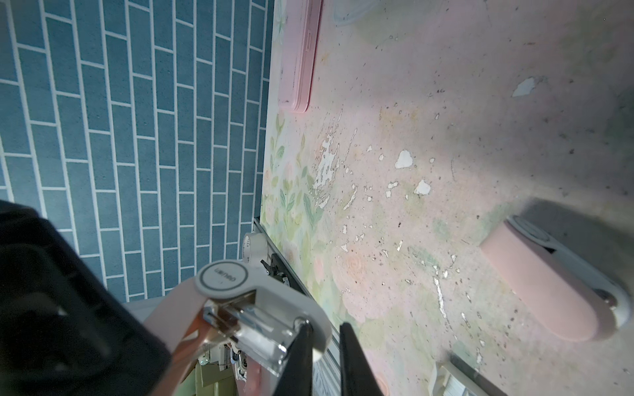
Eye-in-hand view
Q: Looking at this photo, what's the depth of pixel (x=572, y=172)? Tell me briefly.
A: Maybe 13.1 cm.
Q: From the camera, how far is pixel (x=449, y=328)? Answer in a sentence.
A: It's 19.4 cm away.
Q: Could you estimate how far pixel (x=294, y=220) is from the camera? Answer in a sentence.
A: It's about 46.4 cm away.
